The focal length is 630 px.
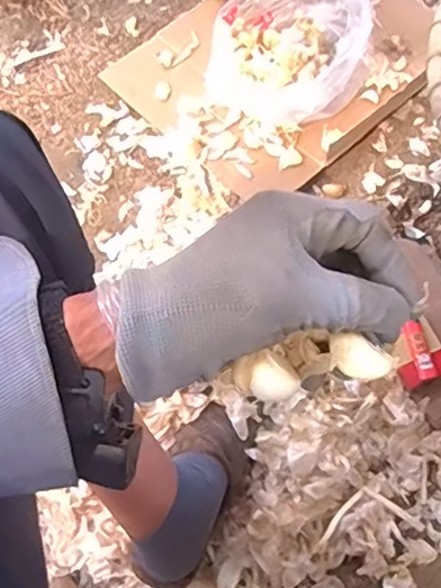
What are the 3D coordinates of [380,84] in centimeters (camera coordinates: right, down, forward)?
(25.2, -32.8, 102.7)

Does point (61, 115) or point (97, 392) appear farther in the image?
point (61, 115)

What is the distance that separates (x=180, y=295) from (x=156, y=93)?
82.7 cm

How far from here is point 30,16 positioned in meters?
1.14

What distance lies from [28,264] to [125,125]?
0.75 metres

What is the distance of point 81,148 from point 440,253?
0.56 metres

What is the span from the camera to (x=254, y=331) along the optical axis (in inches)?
10.95

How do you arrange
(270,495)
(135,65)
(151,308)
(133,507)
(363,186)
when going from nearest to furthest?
(151,308)
(133,507)
(270,495)
(363,186)
(135,65)

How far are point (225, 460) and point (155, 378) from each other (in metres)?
0.42

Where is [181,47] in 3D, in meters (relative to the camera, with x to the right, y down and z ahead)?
(-0.065, -0.409, 1.084)

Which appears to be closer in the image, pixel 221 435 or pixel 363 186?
pixel 221 435

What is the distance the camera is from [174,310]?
0.27m

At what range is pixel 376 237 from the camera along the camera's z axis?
313mm

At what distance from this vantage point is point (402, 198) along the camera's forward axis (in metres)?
0.94

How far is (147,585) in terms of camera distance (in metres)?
0.66

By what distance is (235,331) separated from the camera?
10.86 inches

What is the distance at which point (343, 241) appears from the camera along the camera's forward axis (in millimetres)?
313

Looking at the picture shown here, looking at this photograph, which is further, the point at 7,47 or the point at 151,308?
the point at 7,47

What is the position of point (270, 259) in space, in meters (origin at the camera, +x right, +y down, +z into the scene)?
(0.022, -0.015, 0.284)

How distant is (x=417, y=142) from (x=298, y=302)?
0.81 meters

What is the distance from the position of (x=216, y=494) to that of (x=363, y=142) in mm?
604

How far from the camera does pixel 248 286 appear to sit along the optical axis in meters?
0.28

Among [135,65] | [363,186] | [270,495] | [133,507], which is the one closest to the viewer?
[133,507]
